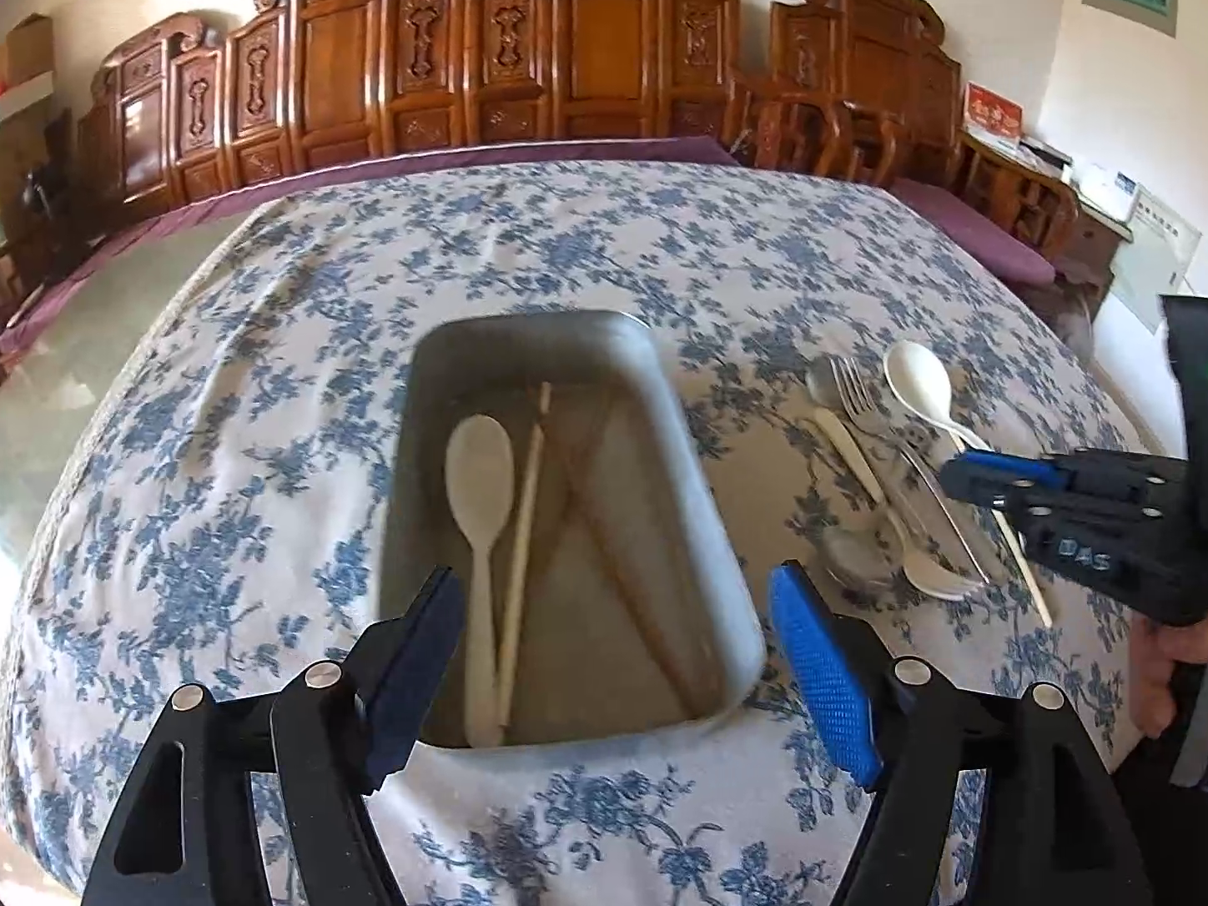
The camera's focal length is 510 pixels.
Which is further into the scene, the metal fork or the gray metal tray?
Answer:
The metal fork
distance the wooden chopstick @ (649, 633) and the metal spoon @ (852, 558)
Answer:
About 4.3 inches
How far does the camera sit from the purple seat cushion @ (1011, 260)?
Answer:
About 34.9 inches
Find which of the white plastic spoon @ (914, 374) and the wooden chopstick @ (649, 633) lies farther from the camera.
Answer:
The white plastic spoon
